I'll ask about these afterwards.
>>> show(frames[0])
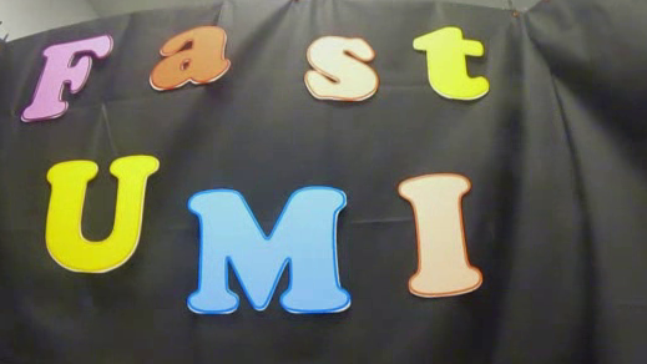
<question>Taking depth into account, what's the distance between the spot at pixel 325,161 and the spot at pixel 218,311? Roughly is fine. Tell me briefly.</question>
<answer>Estimated: 0.45 meters.</answer>
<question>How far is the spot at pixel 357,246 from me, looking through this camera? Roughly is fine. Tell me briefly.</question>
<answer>0.85 meters from the camera.</answer>
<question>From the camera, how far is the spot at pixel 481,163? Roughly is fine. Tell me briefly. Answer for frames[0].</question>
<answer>0.91 meters from the camera.</answer>
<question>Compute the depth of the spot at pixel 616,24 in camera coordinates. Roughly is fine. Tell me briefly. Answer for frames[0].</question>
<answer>Estimated at 0.64 meters.</answer>
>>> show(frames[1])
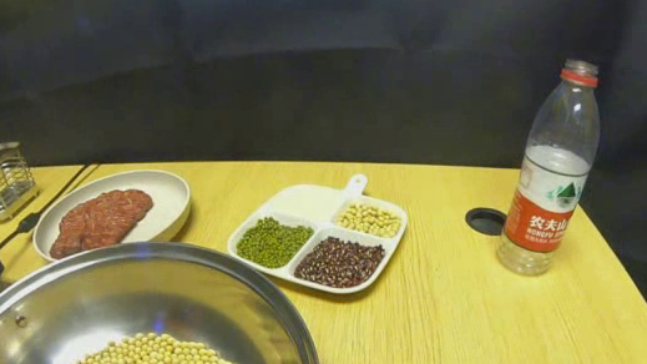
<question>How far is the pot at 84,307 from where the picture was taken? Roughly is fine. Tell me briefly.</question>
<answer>About 0.28 meters.</answer>
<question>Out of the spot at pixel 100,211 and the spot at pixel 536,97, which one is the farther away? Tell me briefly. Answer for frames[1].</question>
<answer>The spot at pixel 536,97, it's more distant.</answer>
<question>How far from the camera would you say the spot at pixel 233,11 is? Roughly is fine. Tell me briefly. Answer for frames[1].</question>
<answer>Somewhere near 0.52 meters.</answer>
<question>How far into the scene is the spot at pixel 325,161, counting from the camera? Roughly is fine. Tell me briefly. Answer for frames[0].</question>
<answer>Around 0.91 meters.</answer>
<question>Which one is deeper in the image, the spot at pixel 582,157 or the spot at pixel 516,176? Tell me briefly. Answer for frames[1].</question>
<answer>The spot at pixel 516,176 is further.</answer>
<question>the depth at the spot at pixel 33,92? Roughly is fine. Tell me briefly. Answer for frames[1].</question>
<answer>That's 0.60 meters.</answer>
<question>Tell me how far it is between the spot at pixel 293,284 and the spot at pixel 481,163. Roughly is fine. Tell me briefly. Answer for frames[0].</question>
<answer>Looks like 0.54 meters.</answer>
